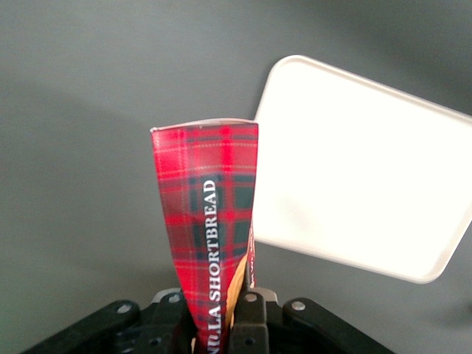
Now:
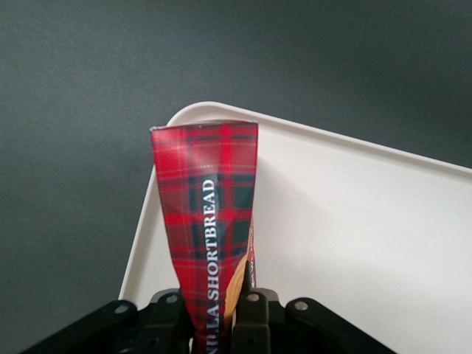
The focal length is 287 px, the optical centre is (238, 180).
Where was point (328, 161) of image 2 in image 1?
[352, 94]
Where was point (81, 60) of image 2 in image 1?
[219, 22]
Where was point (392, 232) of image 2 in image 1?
[378, 134]
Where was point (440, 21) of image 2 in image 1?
[430, 12]
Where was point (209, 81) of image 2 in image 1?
[293, 41]
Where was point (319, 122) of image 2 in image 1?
[351, 71]
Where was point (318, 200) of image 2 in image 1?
[343, 115]
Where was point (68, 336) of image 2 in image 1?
on the gripper
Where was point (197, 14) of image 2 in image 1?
out of view
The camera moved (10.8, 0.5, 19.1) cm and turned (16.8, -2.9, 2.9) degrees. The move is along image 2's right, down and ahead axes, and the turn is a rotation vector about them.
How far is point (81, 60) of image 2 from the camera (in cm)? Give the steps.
Same point in image 1: (219, 22)
Lens distortion: small
With the camera's turn undone = (219, 22) rotated by (-16.8, 2.9, -2.9) degrees = (230, 120)
Parallax in x = 230 - 81 = 149 px
Pixels from centre = 230 - 238 = -8 px
Depth = (focal length * move right - pixels from centre * move ahead) / parallax = (287 * 10.8 - (-8) * 19.1) / 149 = (3099.6 - (-152.8)) / 149 = 3252.4 / 149 = 21.8 cm
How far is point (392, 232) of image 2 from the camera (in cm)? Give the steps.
Same point in image 1: (378, 134)
Lens distortion: small
With the camera's turn undone = (378, 134) rotated by (-16.8, 2.9, -2.9) degrees = (395, 211)
Parallax in y = 211 - 232 = -21 px
Pixels from centre = 211 - 180 = 31 px
Depth = (focal length * move down - pixels from centre * move ahead) / parallax = (287 * 0.5 - 31 * 19.1) / (-21) = (143.5 - 592.1) / (-21) = -448.6 / (-21) = 21.4 cm
